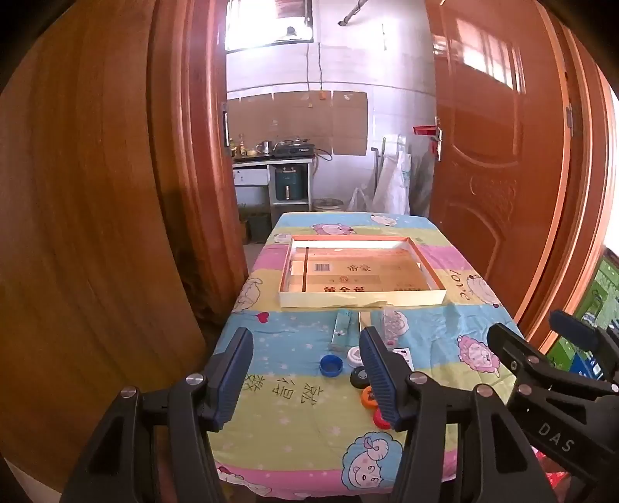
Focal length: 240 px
How far back from the lens is the point at (378, 422)? A rough figure will do.
=> approximately 22 centimetres
How much is the distance from the point at (444, 341) to the shallow orange-rimmed box tray at (362, 303)? A rough figure will do.
=> approximately 15 centimetres
What's the z-distance of the shallow orange-rimmed box tray at (362, 303) from the camera? A rough figure will do.
=> approximately 39 centimetres
For the point at (444, 341) and the point at (346, 445), whose distance to the camera is larger?
=> the point at (444, 341)
Which of these is closer to the viewer: the point at (312, 384) or the point at (214, 170)?
=> the point at (312, 384)
